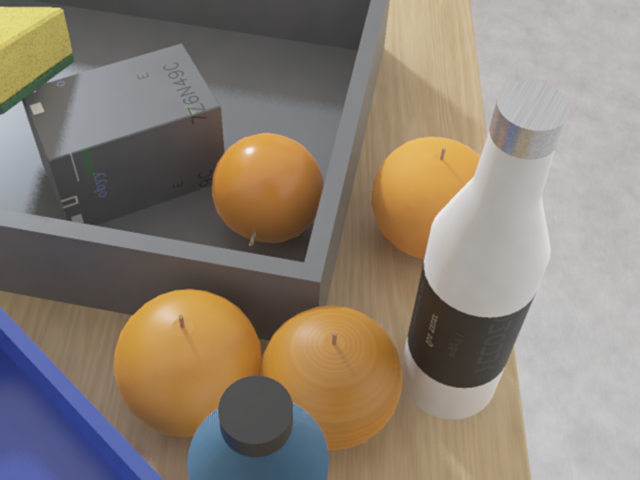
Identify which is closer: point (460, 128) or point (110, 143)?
point (110, 143)

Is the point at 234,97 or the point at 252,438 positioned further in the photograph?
the point at 234,97

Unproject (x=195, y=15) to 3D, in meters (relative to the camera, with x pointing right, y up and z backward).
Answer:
(-0.105, 0.190, -0.722)

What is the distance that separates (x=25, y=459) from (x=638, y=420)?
1254mm

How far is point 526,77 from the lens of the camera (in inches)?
79.97

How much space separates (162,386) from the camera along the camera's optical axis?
1.482 feet

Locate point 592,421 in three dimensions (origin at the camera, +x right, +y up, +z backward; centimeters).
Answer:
(47.5, -31.6, -149.0)

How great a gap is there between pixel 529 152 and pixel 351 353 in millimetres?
159

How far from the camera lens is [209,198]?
61.4 centimetres

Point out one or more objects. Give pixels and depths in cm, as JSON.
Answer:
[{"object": "bottle", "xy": [485, 259], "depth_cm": 40.0}]

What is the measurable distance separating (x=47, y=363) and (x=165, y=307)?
0.073m

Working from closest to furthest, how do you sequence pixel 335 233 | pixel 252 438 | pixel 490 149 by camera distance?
pixel 252 438 → pixel 490 149 → pixel 335 233

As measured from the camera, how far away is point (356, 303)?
0.567 m

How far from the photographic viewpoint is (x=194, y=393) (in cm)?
45.3

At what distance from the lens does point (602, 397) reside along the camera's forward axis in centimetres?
152.0

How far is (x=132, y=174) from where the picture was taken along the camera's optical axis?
1.882ft

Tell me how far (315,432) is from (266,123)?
33.4cm

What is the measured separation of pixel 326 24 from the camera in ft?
2.306
